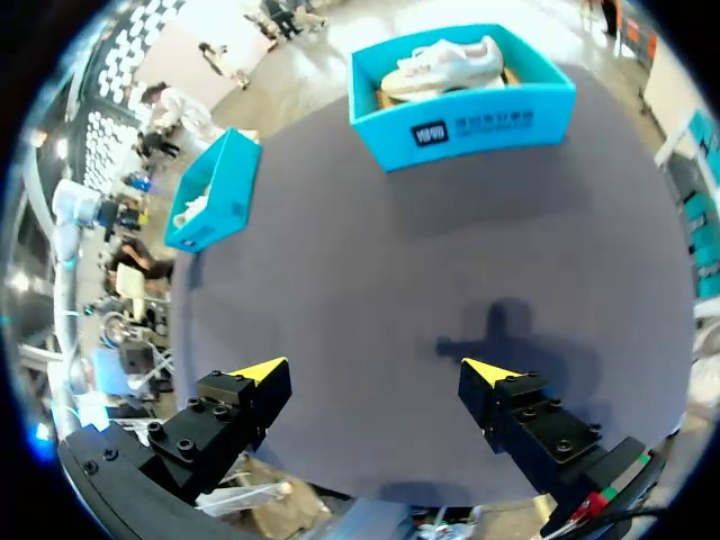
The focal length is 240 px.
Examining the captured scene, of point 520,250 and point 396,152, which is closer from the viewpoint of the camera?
point 520,250

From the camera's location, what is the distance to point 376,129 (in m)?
0.310

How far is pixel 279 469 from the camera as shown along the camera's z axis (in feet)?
1.316

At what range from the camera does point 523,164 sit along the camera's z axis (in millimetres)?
324

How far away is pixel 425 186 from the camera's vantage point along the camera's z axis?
15.32 inches

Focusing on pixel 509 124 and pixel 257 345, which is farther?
pixel 257 345

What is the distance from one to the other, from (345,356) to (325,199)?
1.028ft

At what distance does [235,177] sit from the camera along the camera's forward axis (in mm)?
535

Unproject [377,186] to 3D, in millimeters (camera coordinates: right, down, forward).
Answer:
(3, -172, 428)

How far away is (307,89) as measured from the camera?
1.986 metres

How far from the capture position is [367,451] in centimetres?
34.2

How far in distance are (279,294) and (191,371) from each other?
55.6 cm

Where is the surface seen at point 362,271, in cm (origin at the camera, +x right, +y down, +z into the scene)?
(-2.2, -0.8, 40.7)

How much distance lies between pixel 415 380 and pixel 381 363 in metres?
0.062

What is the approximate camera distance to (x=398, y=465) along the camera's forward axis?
0.316m

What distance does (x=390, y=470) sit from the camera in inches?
12.53

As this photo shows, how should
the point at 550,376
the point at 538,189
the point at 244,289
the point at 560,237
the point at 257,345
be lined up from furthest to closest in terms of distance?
the point at 244,289, the point at 257,345, the point at 538,189, the point at 560,237, the point at 550,376

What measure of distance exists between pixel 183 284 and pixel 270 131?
210.6cm

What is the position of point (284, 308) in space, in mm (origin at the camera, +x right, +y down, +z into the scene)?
(-190, 67, 463)

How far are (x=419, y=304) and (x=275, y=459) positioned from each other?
51.3 cm

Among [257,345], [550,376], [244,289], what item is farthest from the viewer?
[244,289]

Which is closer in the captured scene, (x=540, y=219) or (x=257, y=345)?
(x=540, y=219)

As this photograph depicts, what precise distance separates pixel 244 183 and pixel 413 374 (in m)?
0.644
